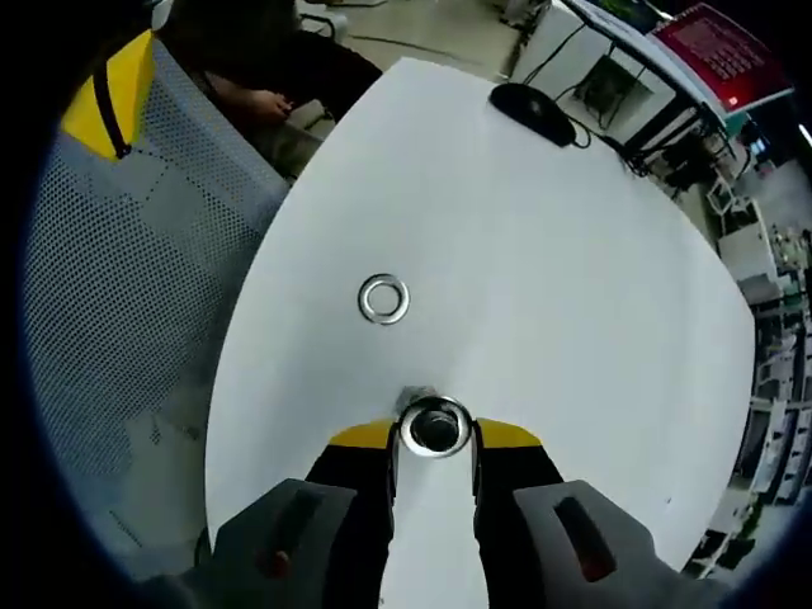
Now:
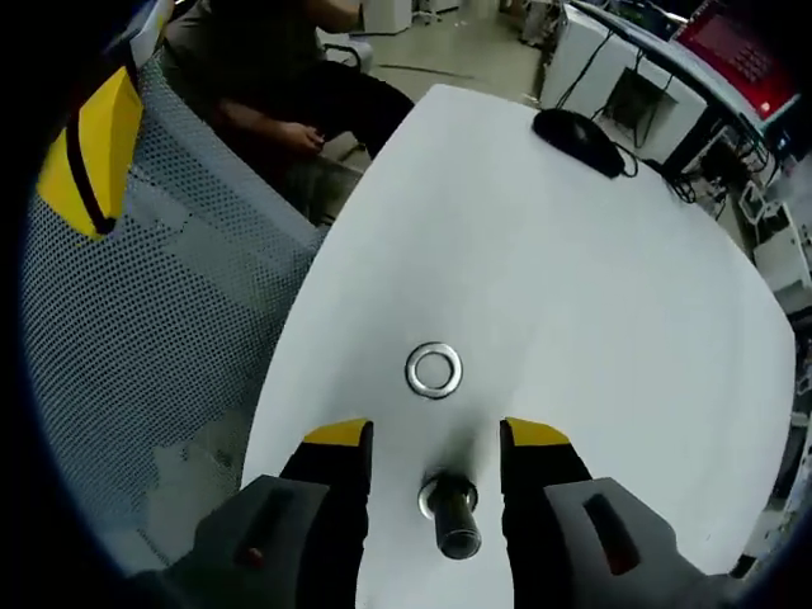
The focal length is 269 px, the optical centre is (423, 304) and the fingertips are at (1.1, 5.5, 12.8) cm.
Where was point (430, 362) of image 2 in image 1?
[381, 292]
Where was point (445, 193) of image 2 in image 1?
[401, 152]
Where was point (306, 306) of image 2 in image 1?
[269, 251]
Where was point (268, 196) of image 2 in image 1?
[244, 149]
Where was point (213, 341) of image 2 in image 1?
[178, 304]
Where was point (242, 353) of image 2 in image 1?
[204, 313]
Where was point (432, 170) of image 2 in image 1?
[390, 132]
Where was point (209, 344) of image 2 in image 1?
[175, 307]
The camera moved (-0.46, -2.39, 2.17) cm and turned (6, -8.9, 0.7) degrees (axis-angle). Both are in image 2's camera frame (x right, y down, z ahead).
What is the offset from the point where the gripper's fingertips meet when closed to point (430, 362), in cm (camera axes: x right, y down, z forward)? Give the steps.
Same point in image 1: (381, 292)
Lens distortion: small
Corrected for the turn = (381, 292) rotated by (-6, 8.9, -0.7) degrees = (423, 320)
Parallax in y = 320 - 362 = -42 px
Pixels from centre = 320 - 304 = 16 px
Depth = (focal length · move down - pixels from centre · move ahead) / parallax = (269 · (-2.39) - 16 · 2.17) / (-42) = (-642.91 - 34.72) / (-42) = -677.63 / (-42) = 16.1 cm
Right of the camera = (x - centre x) · depth / focal length = (430 - 423) · 16.1 / 269 = 0.4 cm
Down from the camera = (y - centre y) · depth / focal length = (362 - 304) · 16.1 / 269 = 3.5 cm
Offset = (right, down, depth) - fingertips = (0.4, 3.5, 16.1) - (1.1, 5.5, 12.8) = (-0.7, -2.0, 3.3) cm
Is that point where the fingertips would close? no
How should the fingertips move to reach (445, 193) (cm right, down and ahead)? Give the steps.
Same point in image 1: (401, 152)
Lens distortion: too large to triangulate
Estimated depth ≈ 20.9 cm
Right of the camera ≈ 1.8 cm
Down from the camera ≈ -9.2 cm
Offset = (right, down, depth) - fingertips = (1.8, -9.2, 20.9) - (1.1, 5.5, 12.8) = (0.7, -14.7, 8.1) cm
Is that point where the fingertips would close? no
